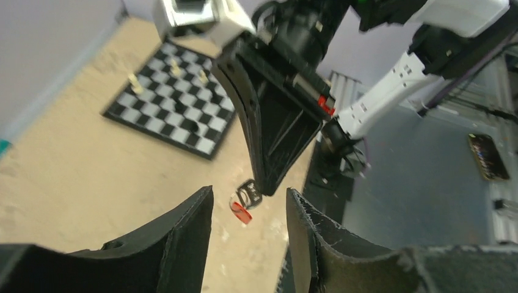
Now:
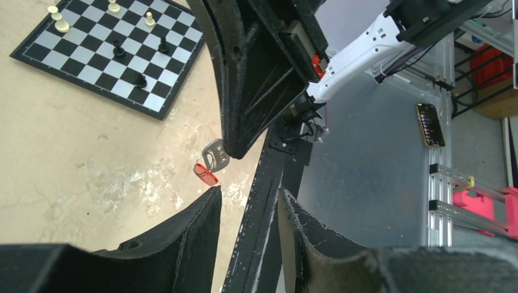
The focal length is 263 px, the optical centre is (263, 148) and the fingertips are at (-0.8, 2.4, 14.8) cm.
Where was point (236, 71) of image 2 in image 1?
[254, 118]
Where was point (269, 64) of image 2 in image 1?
[283, 110]
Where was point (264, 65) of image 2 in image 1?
[279, 111]
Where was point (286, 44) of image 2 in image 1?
[291, 92]
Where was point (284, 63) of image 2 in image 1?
[295, 107]
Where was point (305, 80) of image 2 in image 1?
[317, 120]
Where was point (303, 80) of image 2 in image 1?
[316, 120]
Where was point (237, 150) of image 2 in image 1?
[267, 187]
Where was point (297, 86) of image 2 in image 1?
[314, 126]
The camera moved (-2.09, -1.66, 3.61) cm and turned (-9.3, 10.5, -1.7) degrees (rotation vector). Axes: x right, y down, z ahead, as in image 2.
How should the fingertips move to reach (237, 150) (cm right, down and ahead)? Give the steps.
Match in image 1: (267, 187)
Lens distortion: small
Without the rotation = (267, 187) rotated by (9.3, -10.5, 1.7) degrees = (218, 144)
Disparity in x = 218 - 237 = -19 px
Pixels from centre = 218 - 263 = -45 px
Depth = (focal length * move right - pixels from centre * move ahead) / disparity = (263 * (-2.09) - (-45) * 3.61) / (-19) = (-549.67 - (-162.45)) / (-19) = -387.22 / (-19) = 20.4 cm
Right of the camera = (x - centre x) * depth / focal length = (237 - 263) * 20.4 / 263 = -2.0 cm
Down from the camera = (y - centre y) * depth / focal length = (150 - 148) * 20.4 / 263 = 0.2 cm
From the fingertips = (right, down, depth) - fingertips = (-2.0, 0.2, 20.4) - (-0.8, 2.4, 14.8) = (-1.2, -2.2, 5.6) cm
If I closed now, would that point be between the fingertips? no
